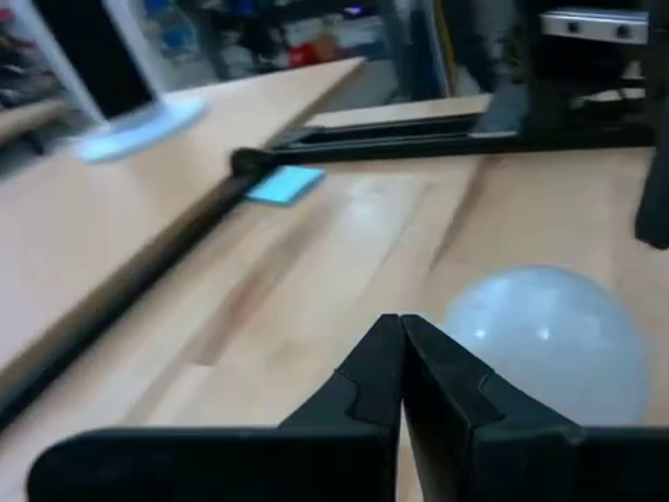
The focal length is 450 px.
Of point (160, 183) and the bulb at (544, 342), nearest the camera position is the bulb at (544, 342).
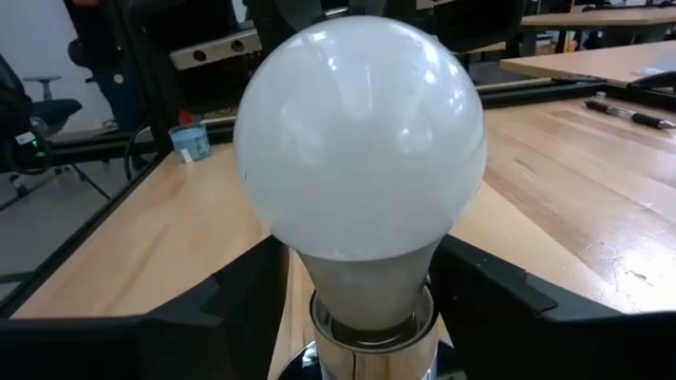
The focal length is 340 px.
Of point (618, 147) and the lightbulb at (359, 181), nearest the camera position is the lightbulb at (359, 181).
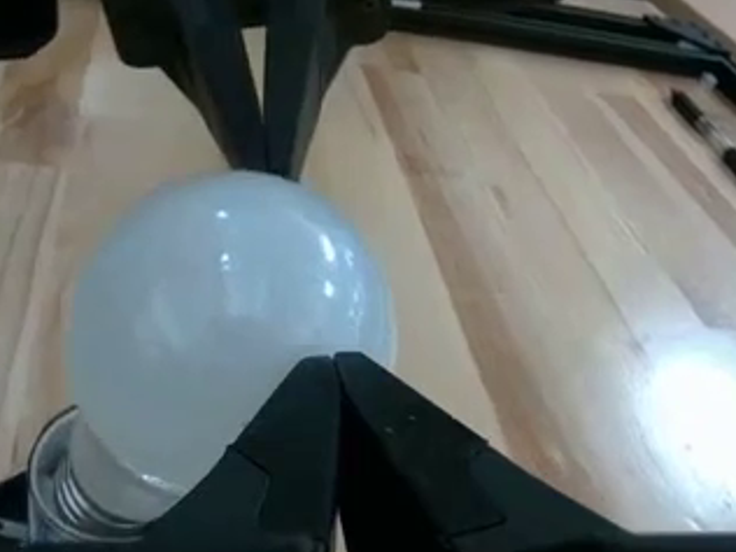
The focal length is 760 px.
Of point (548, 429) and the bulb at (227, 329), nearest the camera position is the bulb at (227, 329).
